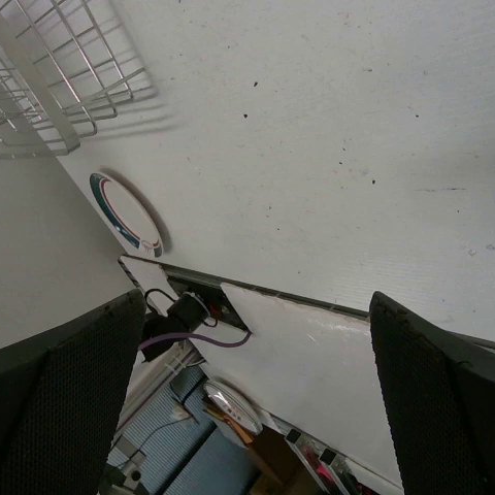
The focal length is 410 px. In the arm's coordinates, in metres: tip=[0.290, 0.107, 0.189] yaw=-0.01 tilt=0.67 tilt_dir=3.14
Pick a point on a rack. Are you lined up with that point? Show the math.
Rack: at (36, 74)
Going straight down, the gripper lands at: (451, 100)
Offset right in the image ≈ -0.288 m
Offset up in the image ≈ -0.033 m, after correcting for the viewing angle (in raw pixels, the point is above the landing spot)
Image right, in the arm's axes = (cos(yaw), sin(yaw)) = (cos(-0.01), sin(-0.01)) = (1.000, -0.010)
Image up, in the arm's axes = (-sin(yaw), cos(yaw)) = (0.010, 1.000)
Move = offset right × image right + offset up × image up = -0.288 × (1.000, -0.010) + (-0.033) × (0.010, 1.000) = (-0.288, -0.030) m
Goal = tip + move = (0.290, 0.107) + (-0.288, -0.030) = (0.002, 0.077) m
Distance to move = √((-0.288)² + (-0.030)²) = 0.290 m
Lined up (within 0.02 m)? 0.290 ≥ 0.02, so no
